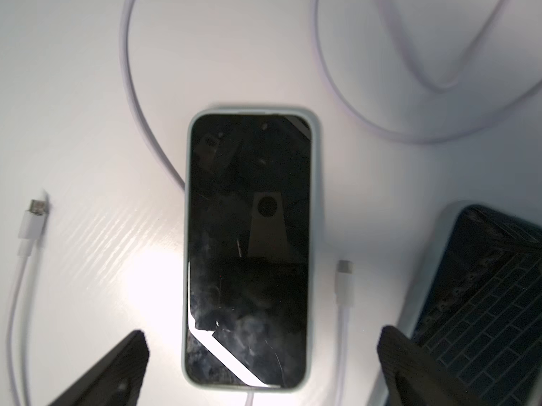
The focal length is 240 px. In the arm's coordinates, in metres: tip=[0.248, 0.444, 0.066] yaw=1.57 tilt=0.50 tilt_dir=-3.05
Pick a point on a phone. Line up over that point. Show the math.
Phone: pixel (248, 249)
Where the gripper would land: (259, 292)
Gap right in the image ≈ -0.007 m
Gap up in the image ≈ 0.024 m
Image right, in the arm's axes = (cos(yaw), sin(yaw)) = (cos(1.57), sin(1.57)) = (0.001, 1.000)
Image up, in the arm's axes = (-sin(yaw), cos(yaw)) = (-1.000, 0.001)
Move = gap right × image right + gap up × image up = -0.007 × (0.001, 1.000) + 0.024 × (-1.000, 0.001) = (-0.024, -0.007) m
Target = tip + move = (0.248, 0.444) + (-0.024, -0.007) = (0.224, 0.437) m
Length of the move = √((-0.024)² + (-0.007)²) = 0.025 m
Lined up before moving (within 0.02 m)? 0.025 ≥ 0.02, so no
